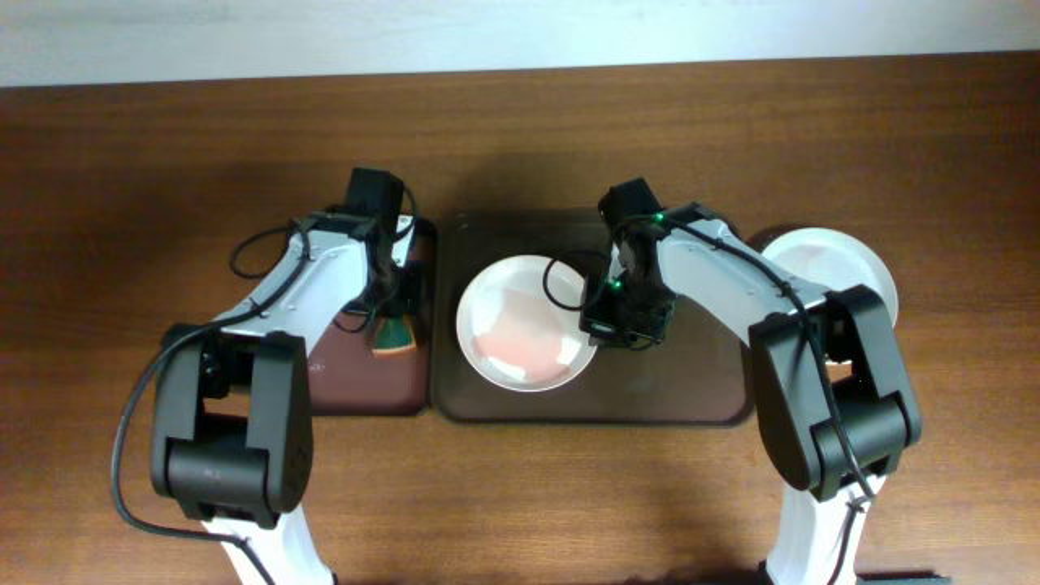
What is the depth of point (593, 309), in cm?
84.1
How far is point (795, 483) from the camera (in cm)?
53.0
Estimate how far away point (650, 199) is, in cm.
77.7
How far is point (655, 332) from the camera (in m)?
0.853
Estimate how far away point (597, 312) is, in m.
0.840
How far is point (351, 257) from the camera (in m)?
0.638
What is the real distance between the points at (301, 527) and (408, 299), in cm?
30.9
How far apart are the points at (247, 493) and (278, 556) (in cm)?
10.5
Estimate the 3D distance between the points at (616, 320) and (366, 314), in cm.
28.6
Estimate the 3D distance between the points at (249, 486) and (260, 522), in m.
0.038
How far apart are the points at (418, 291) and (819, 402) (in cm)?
48.1
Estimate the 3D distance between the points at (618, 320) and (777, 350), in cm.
34.4
